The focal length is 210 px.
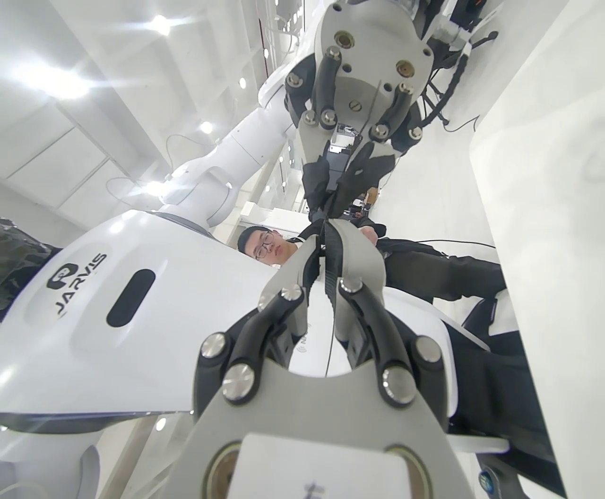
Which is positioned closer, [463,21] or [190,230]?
[190,230]

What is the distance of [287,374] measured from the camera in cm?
6.0

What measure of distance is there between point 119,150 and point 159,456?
16.126 feet

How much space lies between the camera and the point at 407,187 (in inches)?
113.95

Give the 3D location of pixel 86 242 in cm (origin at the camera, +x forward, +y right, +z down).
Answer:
(28.6, -31.9, 1.3)

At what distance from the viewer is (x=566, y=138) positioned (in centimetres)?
24.0

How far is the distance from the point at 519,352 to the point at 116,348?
2.562 ft

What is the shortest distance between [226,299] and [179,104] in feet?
16.622

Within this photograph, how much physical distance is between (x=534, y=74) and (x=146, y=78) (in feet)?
15.866

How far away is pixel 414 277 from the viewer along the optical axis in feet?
2.535

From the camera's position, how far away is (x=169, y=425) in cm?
347.3

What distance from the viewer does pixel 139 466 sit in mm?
3198

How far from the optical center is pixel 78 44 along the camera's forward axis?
2.560 metres

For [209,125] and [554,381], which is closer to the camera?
[554,381]

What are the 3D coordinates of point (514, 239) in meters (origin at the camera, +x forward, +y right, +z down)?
(0.280, 0.258, 0.008)

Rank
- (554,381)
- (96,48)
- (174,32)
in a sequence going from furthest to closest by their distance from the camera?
(174,32), (96,48), (554,381)

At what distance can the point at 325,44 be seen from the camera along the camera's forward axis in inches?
4.36

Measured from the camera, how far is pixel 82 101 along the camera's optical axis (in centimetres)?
280.3

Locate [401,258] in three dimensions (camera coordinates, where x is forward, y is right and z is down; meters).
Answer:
(0.836, 0.321, 0.101)

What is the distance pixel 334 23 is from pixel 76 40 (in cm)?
446.5

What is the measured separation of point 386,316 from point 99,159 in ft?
15.583

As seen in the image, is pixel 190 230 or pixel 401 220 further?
pixel 401 220

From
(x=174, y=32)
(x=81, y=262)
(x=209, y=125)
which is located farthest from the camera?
(x=209, y=125)
